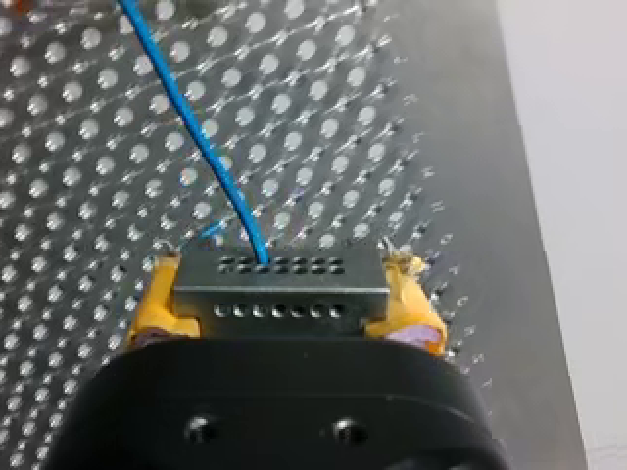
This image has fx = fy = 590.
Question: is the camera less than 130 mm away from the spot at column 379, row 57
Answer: No

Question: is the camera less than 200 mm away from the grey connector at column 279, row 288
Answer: Yes

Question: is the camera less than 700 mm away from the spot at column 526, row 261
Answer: Yes

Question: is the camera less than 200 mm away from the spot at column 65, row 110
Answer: No

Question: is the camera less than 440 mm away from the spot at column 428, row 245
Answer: Yes

